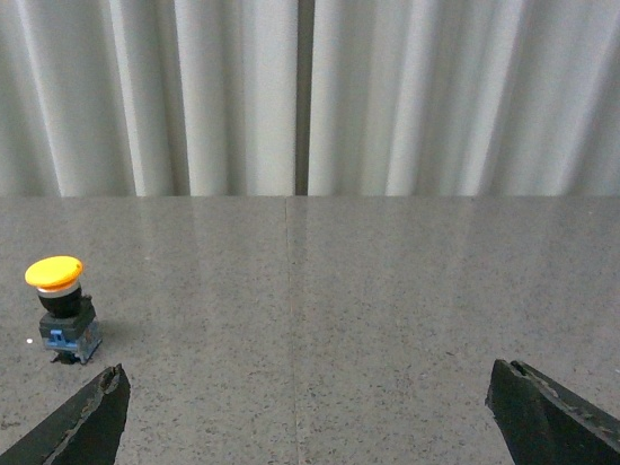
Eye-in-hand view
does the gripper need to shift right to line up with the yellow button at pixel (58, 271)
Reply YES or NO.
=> NO.
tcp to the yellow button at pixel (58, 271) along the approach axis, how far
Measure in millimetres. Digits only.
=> 200
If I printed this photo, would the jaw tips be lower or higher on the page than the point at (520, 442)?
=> Higher.
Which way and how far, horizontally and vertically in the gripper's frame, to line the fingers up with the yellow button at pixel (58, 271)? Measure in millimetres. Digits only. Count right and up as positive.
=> (-152, -86)
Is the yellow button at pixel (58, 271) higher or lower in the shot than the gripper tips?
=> Higher.
